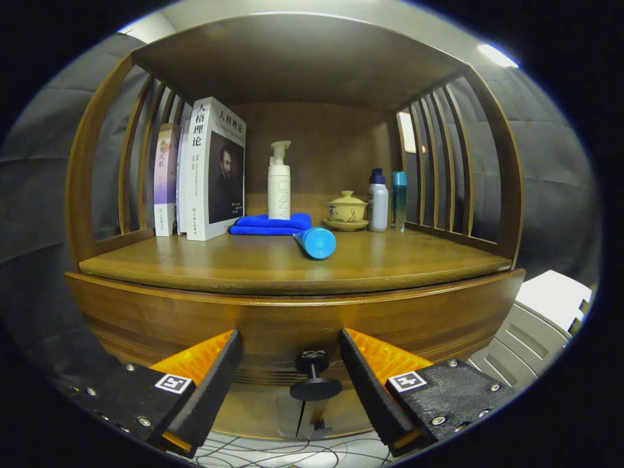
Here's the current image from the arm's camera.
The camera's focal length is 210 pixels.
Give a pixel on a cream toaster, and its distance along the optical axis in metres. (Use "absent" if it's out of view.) absent
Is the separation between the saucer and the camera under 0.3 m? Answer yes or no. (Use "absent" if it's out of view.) no
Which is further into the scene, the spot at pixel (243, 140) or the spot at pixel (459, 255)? spot at pixel (243, 140)
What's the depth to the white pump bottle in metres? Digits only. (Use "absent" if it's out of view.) 0.365
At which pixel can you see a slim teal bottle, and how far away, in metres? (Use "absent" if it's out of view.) (398, 198), 0.412 m
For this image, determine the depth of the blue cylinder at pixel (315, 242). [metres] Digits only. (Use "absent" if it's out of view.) 0.201
